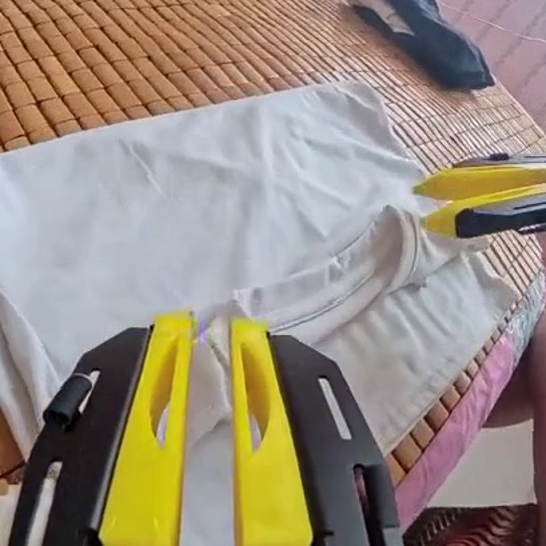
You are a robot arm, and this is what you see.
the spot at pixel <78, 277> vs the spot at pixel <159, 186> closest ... the spot at pixel <78, 277>
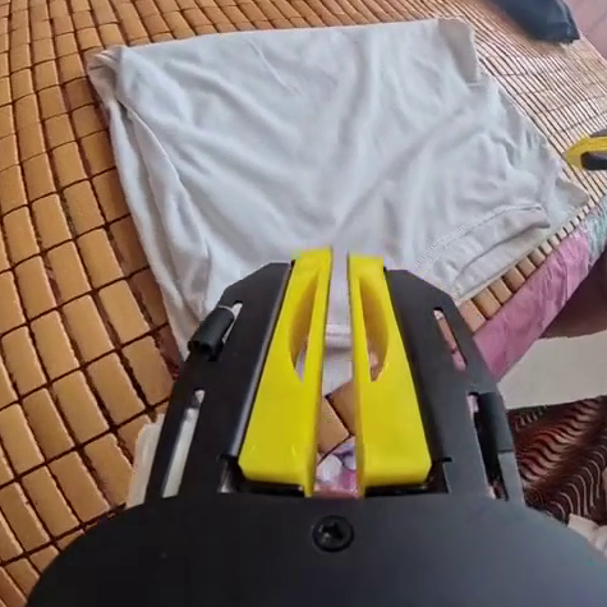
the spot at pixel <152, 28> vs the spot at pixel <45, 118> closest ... the spot at pixel <45, 118>
